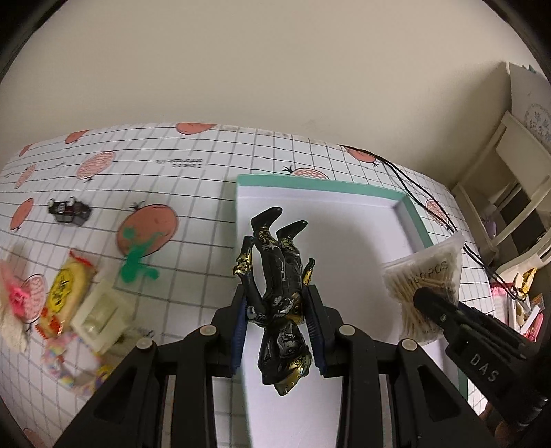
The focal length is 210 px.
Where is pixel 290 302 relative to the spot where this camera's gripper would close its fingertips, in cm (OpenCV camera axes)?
(0.9, -0.1, -2.4)

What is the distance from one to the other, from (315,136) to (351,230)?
0.796 feet

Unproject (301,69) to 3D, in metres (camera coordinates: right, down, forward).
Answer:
(0.045, -0.281, 0.272)

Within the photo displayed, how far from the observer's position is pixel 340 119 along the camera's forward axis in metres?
0.344

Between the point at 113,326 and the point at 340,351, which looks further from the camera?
the point at 113,326

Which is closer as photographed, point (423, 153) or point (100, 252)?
point (100, 252)

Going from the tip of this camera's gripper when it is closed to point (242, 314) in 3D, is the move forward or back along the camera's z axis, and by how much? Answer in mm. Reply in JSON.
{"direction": "back", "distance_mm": 34}

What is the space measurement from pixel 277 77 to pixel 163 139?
21.4 cm

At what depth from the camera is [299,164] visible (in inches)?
11.09

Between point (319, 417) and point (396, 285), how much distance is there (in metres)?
0.131

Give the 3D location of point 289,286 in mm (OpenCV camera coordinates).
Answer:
(8, 27, 111)

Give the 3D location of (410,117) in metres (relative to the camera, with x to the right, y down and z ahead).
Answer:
(0.276, -0.243, 0.313)

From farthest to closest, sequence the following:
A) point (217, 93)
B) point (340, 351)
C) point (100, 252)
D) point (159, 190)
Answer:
point (217, 93) > point (159, 190) > point (100, 252) > point (340, 351)

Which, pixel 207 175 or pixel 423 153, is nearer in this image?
pixel 207 175

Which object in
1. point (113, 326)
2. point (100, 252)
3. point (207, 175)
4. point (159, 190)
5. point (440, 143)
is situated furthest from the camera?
point (440, 143)

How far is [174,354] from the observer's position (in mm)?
69

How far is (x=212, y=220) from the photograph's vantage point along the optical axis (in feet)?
0.678

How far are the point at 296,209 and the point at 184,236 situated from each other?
0.121 m

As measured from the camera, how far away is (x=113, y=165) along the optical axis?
22.5cm

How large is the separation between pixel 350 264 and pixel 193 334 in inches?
6.69

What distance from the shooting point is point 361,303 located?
0.598ft

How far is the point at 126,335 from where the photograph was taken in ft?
0.408

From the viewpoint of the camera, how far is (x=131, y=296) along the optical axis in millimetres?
149

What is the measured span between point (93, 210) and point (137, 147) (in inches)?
4.93

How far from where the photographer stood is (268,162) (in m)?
0.273

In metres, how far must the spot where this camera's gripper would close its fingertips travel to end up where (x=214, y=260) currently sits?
0.078

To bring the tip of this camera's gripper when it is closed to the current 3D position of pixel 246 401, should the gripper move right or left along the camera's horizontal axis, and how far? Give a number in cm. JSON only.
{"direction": "left", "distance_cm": 1.8}
